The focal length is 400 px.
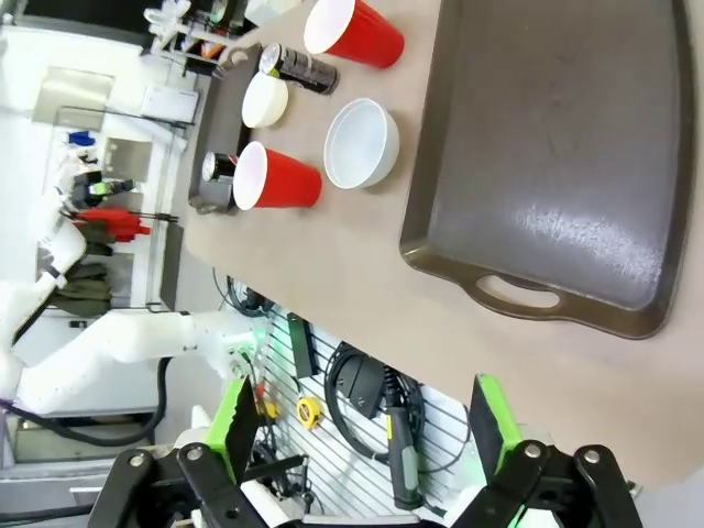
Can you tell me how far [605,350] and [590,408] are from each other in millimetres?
54

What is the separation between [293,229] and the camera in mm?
651

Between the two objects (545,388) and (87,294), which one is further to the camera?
(87,294)

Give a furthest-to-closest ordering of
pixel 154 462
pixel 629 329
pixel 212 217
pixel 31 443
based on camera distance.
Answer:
pixel 31 443, pixel 212 217, pixel 629 329, pixel 154 462

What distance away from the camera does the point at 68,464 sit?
3436mm

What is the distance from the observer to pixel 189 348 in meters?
0.93

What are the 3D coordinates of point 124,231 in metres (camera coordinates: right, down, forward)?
(-2.348, -0.421, 3.638)

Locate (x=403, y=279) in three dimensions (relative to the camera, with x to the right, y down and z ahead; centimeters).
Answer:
(5.9, 0.9, 46.8)

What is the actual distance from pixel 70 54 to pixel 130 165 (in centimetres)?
144.8

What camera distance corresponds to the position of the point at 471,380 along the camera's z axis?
0.39 meters

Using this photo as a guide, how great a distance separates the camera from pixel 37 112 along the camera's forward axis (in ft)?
9.46

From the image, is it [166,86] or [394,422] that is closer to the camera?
[394,422]

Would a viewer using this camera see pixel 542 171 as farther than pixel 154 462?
Yes

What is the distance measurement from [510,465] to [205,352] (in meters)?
0.99

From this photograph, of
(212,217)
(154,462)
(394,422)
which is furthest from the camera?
(212,217)

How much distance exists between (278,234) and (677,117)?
1.993 feet

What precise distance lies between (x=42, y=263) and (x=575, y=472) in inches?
180.20

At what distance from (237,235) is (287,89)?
0.32m

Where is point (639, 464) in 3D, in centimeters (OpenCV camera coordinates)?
(24.5, 16.5, 24.9)

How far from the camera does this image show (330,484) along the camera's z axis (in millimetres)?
782

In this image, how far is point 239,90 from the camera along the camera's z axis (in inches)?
34.02

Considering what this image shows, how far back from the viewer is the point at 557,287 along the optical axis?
32.6cm

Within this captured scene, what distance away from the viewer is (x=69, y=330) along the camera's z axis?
3483 millimetres
